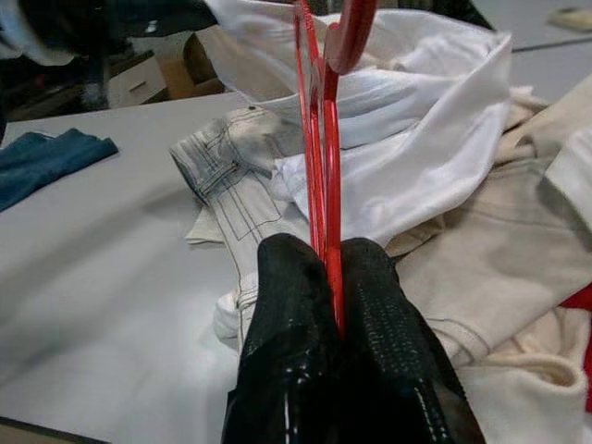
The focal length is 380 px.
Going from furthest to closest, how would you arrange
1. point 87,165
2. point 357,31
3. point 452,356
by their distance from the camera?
point 87,165 → point 452,356 → point 357,31

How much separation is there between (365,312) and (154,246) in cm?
35.1

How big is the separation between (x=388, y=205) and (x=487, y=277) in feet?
0.243

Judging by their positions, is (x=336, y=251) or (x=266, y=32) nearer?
(x=336, y=251)

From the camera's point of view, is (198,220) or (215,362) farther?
(198,220)

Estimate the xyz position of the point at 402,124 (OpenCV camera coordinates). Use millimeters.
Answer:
(74, -67, 265)

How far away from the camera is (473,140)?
0.256 m

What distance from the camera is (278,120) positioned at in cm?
36.1

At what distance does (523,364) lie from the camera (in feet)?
0.625

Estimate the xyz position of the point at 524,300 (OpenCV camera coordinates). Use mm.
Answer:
(128, 46, 211)

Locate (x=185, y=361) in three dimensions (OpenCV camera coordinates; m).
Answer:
(-0.077, 0.098, 0.259)

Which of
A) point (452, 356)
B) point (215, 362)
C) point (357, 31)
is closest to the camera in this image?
point (357, 31)

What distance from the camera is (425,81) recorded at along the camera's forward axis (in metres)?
0.252

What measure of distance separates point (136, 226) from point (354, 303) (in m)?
0.398

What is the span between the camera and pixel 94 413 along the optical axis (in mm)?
246

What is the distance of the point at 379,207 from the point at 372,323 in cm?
18.7

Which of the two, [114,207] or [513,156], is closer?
[513,156]

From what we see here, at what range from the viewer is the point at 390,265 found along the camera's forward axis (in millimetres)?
80

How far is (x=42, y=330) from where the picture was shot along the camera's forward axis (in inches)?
12.53

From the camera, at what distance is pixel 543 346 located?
200mm

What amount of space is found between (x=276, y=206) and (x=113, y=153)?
427 mm

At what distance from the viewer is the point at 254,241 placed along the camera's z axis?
31.7 cm
